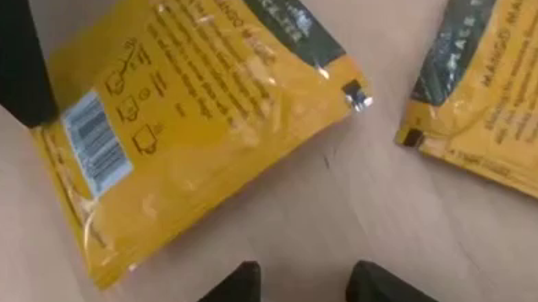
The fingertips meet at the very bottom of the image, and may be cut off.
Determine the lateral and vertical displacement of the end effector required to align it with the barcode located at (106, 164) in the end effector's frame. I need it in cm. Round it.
left by 5 cm / up by 3 cm
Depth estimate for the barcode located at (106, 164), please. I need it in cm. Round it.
11 cm
